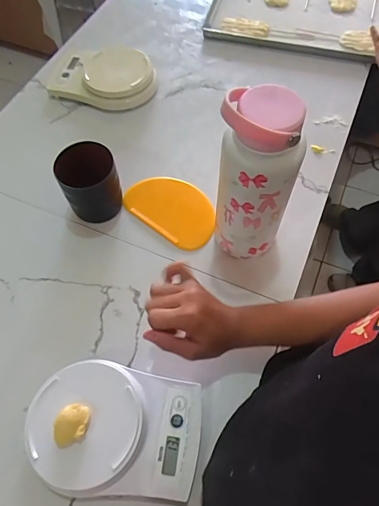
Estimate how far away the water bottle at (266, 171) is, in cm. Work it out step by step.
Opposite edges: (265, 84), (258, 256)
True size ≈ 20.8 cm
Size in pixels = √((265 - 258)² + (256 - 84)²) = 172 px
Focal length ≈ 380 px
Depth = focal length × true size / size in pixels = 380 × 20.8 / 172 = 46.0 cm
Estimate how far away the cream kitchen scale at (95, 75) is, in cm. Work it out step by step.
Opposite edges: (46, 88), (156, 74)
True size ≈ 20.2 cm
Size in pixels = √((156 - 46)² + (88 - 74)²) = 111 px
Depth = focal length × true size / size in pixels = 380 × 20.2 / 111 = 69.2 cm
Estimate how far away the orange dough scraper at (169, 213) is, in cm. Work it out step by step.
Opposite edges: (132, 186), (208, 242)
True size ≈ 14.7 cm
Size in pixels = √((208 - 132)² + (242 - 186)²) = 94 px
Depth = focal length × true size / size in pixels = 380 × 14.7 / 94 = 59.4 cm
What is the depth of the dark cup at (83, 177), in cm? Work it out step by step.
Opposite edges: (87, 141), (87, 222)
True size ≈ 11.8 cm
Size in pixels = 222 - 141 = 81 px
Depth = focal length × true size / size in pixels = 380 × 11.8 / 81 = 55.4 cm
